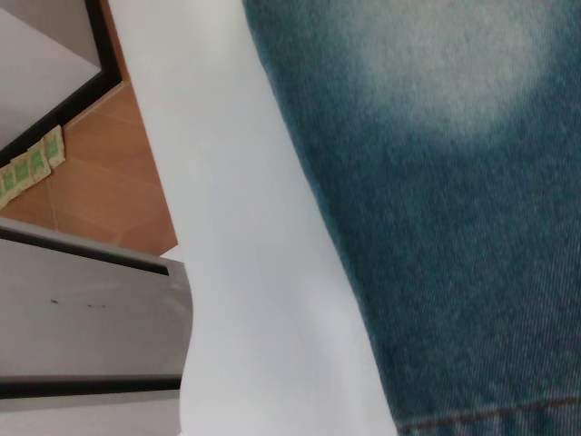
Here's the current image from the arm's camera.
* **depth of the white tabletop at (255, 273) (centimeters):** 26
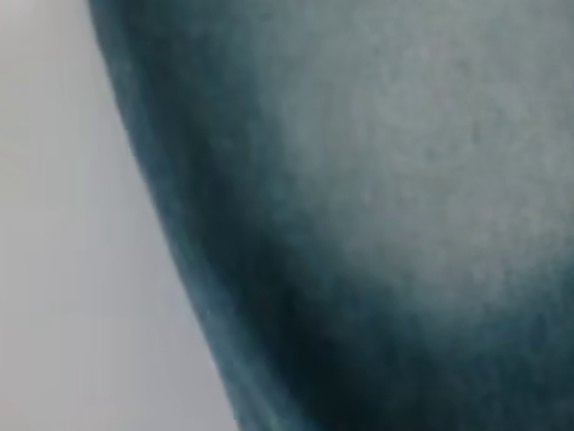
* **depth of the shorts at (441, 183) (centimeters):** 23
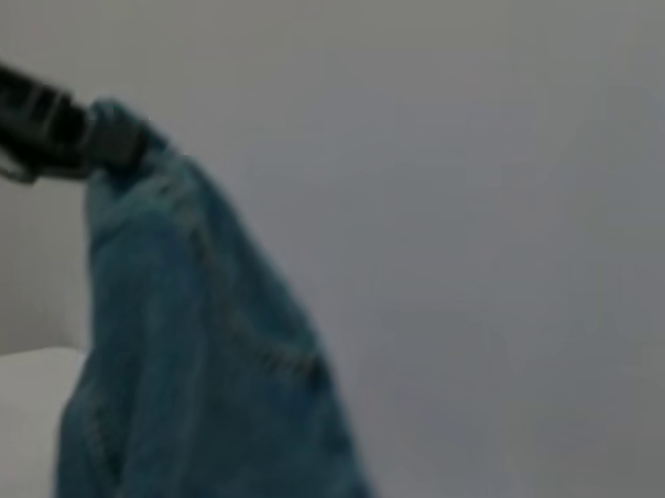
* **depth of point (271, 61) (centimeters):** 43
